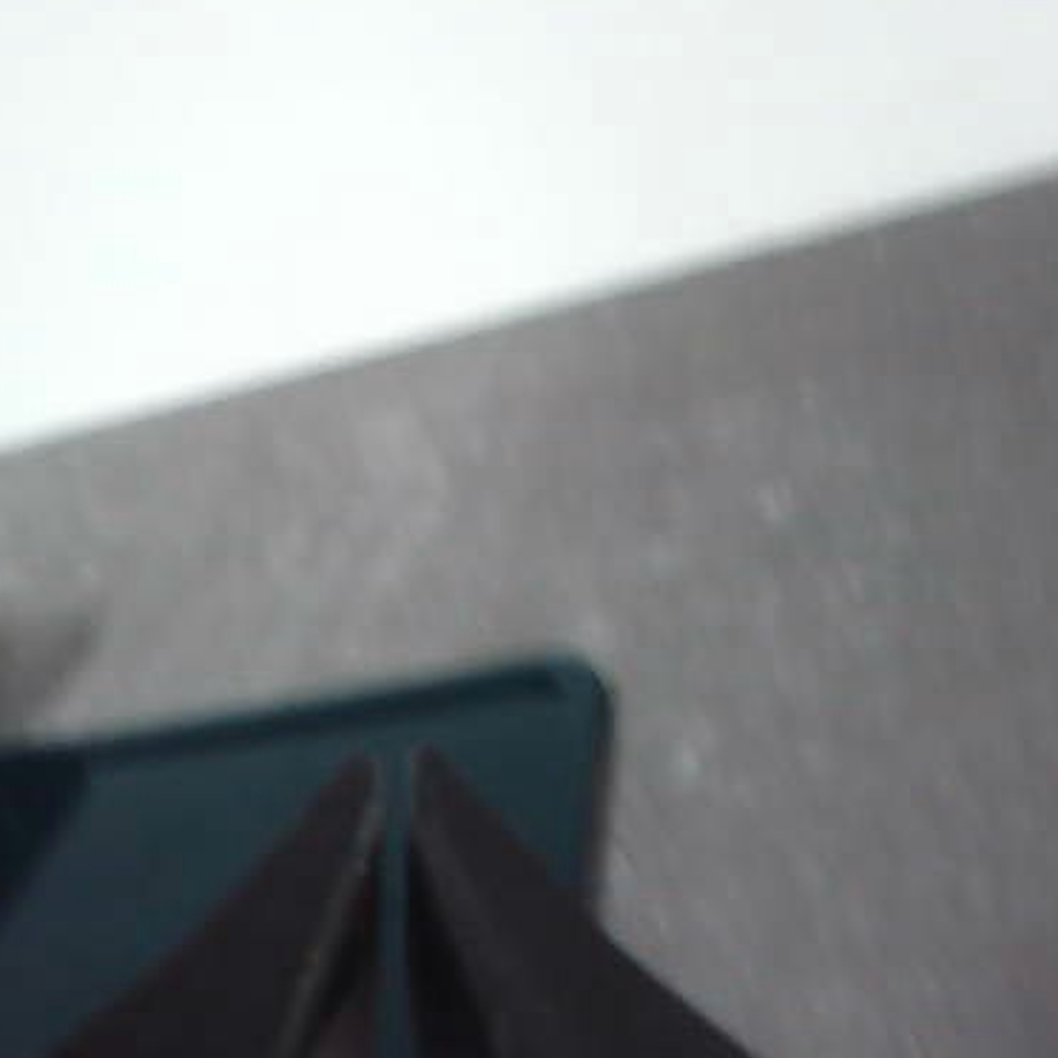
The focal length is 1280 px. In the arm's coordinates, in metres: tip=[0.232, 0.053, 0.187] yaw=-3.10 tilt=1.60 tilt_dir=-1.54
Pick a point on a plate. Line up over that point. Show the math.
Plate: pixel (163, 860)
Going straight down, the gripper lands: below the picture
Offset right in the picture ≈ -0.133 m
Offset up in the picture ≈ 0.239 m
Picture right, in the arm's axes = (cos(yaw), sin(yaw)) = (cos(-3.10), sin(-3.10)) = (-0.999, -0.042)
Picture up, in the arm's axes = (-sin(yaw), cos(yaw)) = (0.042, -0.999)
Move = offset right × picture right + offset up × picture up = -0.133 × (-0.999, -0.042) + 0.239 × (0.042, -0.999) = (0.143, -0.233) m
New position = tip + move = (0.232, 0.053) + (0.143, -0.233) = (0.375, -0.180) m
Length of the move = √(0.143² + (-0.233)²) = 0.273 m
Lined up already (within 0.02 m)? 0.273 ≥ 0.02, so no
